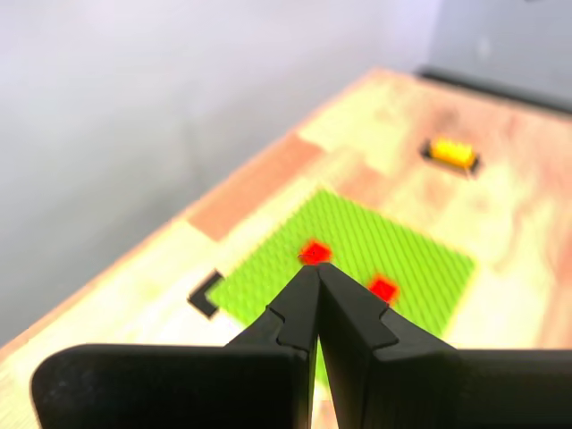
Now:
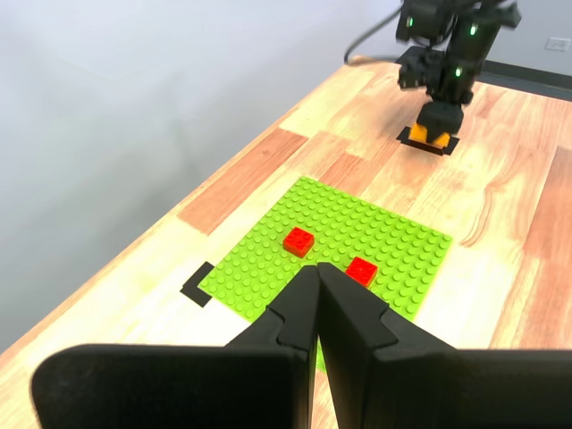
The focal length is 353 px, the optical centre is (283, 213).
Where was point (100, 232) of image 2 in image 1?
[103, 234]
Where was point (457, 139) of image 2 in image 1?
[482, 160]
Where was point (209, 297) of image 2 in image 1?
[218, 307]
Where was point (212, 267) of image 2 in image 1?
[221, 277]
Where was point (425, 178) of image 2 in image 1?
[449, 197]
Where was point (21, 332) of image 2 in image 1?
[14, 332]
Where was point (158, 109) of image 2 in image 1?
[172, 113]
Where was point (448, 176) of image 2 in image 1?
[473, 197]
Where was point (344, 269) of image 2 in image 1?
[363, 284]
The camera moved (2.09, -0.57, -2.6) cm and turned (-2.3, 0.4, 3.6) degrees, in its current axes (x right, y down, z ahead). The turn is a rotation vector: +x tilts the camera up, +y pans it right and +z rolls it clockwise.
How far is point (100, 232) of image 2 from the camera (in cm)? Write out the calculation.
Match in image 1: (103, 234)
Lens distortion: small
Corrected for the turn = (103, 234) rotated by (2.3, -0.4, -3.6) degrees = (102, 231)
Disparity in x = 102 - 100 = 2 px, too small to triangulate
Depth ≈ 111.1 cm
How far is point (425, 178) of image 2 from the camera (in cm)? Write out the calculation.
Match in image 1: (449, 197)
Lens distortion: small
Corrected for the turn = (449, 197) rotated by (2.3, -0.4, -3.6) degrees = (445, 173)
Disparity in x = 445 - 425 = 20 px
Pixels from centre = 445 - 283 = 162 px
Depth = (focal length · move right - pixels from centre · move ahead) / disparity = (353 · 2.09 - 162 · (-2.6)) / 20 = (737.77 - (-421.2)) / 20 = 1158.97 / 20 = 57.9 cm
